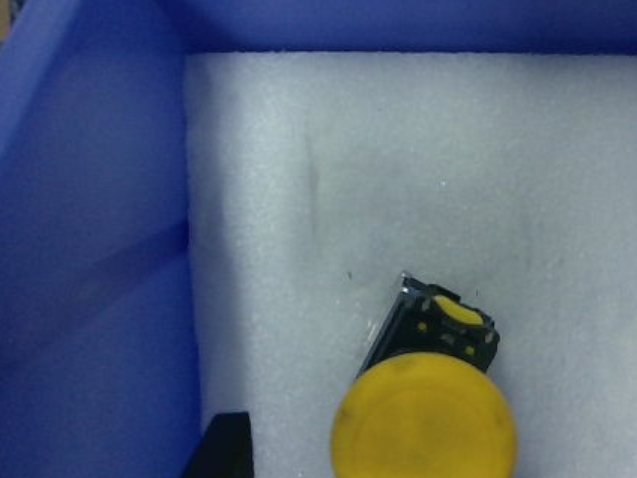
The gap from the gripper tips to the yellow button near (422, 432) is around 0.023 m.
